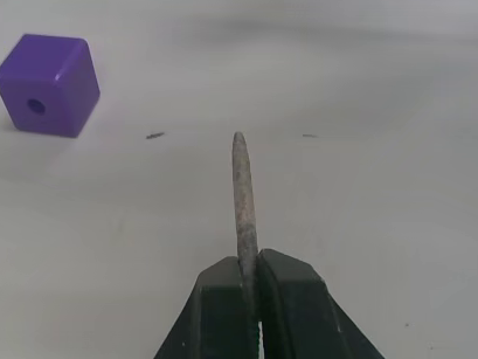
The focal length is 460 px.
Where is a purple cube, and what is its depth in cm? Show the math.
Position in the image: (47, 82)
Endpoints: (42, 132), (50, 37)
Apparent span = sqrt((50 - 42)**2 + (132 - 37)**2) = 95 px
Actual span ~ 3.8 cm
Depth = focal length * actual span / apparent span = 460 * 3.8 / 95 = 18.4 cm
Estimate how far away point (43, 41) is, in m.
0.18
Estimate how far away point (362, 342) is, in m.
0.07
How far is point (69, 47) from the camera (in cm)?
18.2
